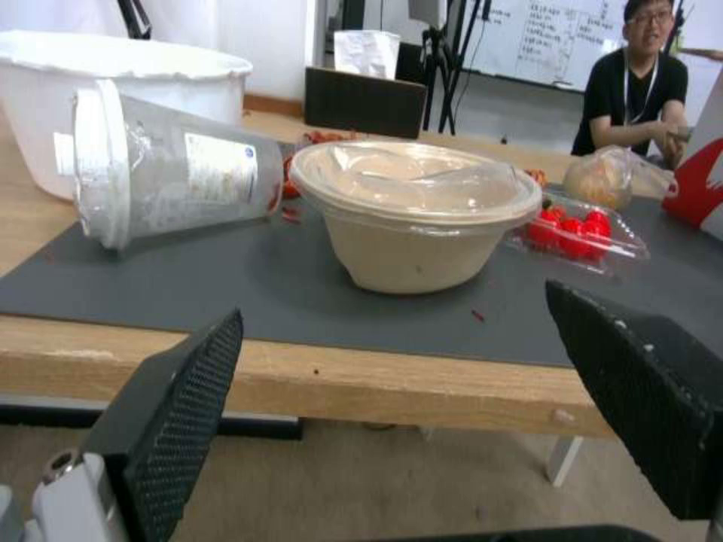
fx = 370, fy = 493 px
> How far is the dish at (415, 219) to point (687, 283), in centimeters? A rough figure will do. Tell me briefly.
From the dish at (415, 219) to point (687, 283) it is 34 cm.
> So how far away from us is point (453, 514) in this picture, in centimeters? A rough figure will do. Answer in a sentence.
The estimated depth of point (453, 514) from the camera is 105 cm.
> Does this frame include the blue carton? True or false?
False
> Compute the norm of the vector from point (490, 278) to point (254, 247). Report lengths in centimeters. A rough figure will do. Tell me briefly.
As the crow flies, point (490, 278) to point (254, 247) is 21 cm.
